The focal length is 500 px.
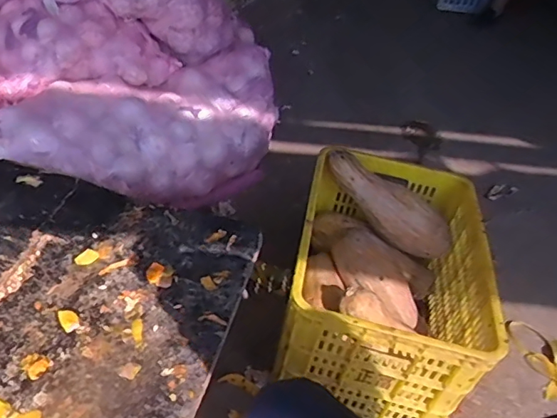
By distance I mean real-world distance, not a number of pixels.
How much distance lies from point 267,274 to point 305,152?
28.37 inches

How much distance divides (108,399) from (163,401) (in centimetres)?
7.1

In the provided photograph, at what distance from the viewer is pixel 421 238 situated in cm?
123.4

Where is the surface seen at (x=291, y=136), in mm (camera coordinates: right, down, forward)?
(51, -291, 2021)

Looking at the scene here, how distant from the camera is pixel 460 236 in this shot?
1237 mm

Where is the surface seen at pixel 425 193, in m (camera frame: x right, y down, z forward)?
(0.381, -0.040, 1.322)

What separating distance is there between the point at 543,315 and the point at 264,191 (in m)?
0.86

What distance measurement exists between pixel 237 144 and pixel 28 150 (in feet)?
1.79

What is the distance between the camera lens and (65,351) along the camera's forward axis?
677mm

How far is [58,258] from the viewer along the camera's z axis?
0.80m

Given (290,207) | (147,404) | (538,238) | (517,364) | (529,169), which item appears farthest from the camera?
(529,169)

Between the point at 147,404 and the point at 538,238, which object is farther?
the point at 538,238

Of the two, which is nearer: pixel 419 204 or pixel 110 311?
pixel 110 311

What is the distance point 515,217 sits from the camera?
188.8 cm

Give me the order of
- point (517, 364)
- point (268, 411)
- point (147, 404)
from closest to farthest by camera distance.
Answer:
point (268, 411), point (147, 404), point (517, 364)

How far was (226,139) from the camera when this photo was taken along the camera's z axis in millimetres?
1381

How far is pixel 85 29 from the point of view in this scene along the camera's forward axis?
1292mm

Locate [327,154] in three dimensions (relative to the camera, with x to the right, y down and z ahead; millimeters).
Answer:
(118, -132, 1231)

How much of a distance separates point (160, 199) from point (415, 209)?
651 millimetres

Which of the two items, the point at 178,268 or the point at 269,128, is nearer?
the point at 178,268

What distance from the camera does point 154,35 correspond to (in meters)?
1.48

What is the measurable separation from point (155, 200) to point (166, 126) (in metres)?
0.20

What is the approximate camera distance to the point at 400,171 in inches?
51.89
